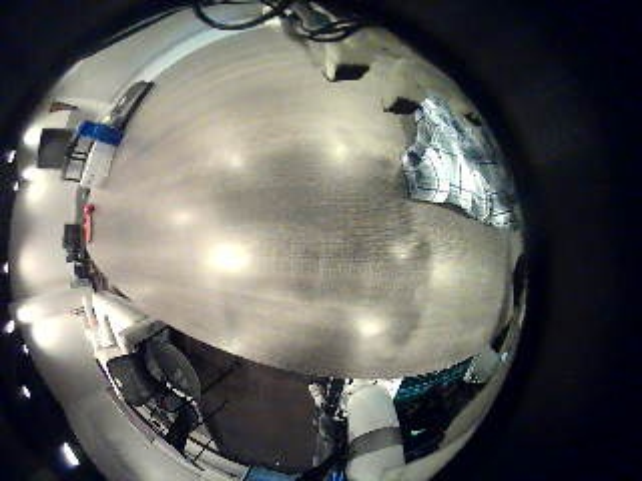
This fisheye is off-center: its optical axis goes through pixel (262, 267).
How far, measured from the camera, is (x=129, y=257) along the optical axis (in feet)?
0.956

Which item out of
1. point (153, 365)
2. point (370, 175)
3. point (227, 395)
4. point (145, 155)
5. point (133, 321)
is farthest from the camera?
point (227, 395)

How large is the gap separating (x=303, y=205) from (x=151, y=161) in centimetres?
34.9

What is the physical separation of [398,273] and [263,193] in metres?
0.177

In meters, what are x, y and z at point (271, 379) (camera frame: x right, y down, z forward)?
(0.085, 0.932, 1.049)

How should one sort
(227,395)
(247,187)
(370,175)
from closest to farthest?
(370,175), (247,187), (227,395)

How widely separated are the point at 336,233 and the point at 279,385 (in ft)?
4.457

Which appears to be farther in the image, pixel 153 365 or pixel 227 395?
pixel 227 395

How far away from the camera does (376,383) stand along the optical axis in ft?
0.632

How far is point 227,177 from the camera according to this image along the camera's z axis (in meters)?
0.181

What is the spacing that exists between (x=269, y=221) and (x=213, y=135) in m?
0.179

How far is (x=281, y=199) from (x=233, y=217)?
6.4 cm

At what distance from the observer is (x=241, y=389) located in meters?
1.180

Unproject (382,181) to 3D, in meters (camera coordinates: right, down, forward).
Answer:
(0.131, -0.093, 0.120)

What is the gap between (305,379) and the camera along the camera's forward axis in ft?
3.100

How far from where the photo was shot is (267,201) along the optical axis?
6.55 inches

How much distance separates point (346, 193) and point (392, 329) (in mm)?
164

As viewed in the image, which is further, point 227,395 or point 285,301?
point 227,395

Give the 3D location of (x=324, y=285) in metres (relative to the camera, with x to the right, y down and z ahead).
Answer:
(0.068, 0.021, 0.155)

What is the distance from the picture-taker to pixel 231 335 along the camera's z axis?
205 mm

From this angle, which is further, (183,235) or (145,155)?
(145,155)

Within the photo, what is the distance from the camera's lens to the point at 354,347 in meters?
0.148

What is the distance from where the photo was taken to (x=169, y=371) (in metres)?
0.878
